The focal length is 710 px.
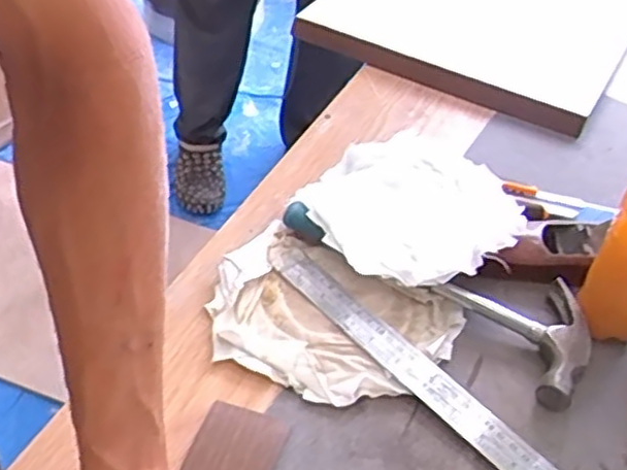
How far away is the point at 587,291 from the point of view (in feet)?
1.827

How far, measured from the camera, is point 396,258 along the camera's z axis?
0.544 meters

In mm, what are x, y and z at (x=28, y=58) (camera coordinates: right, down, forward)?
(-119, -74, 298)

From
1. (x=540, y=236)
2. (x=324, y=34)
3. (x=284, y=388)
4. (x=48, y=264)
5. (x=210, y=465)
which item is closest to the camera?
(x=48, y=264)

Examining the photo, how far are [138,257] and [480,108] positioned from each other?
52.1 centimetres

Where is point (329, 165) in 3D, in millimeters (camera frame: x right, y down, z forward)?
(15, -66, 673)

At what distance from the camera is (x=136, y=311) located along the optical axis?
1.157 ft

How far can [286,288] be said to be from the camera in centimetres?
54.6

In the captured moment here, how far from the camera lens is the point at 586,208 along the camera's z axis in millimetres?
647

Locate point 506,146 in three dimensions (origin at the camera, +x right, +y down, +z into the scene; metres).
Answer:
(0.206, -0.094, 0.759)

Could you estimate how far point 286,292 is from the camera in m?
0.544

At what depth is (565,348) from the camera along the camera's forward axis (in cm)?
52.6

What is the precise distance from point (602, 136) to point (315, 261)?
401 mm

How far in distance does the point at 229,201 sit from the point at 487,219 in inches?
39.64

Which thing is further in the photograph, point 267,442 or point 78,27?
point 267,442

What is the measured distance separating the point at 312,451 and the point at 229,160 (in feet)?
4.008

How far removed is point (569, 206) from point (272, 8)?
70.00 inches

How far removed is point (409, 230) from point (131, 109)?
0.317 metres

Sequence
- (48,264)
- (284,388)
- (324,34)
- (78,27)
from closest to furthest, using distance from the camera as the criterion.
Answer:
(78,27) → (48,264) → (284,388) → (324,34)

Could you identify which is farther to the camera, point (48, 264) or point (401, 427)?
point (401, 427)

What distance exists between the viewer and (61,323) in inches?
13.89

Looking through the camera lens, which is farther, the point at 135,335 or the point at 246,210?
the point at 246,210

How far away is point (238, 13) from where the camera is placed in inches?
52.74
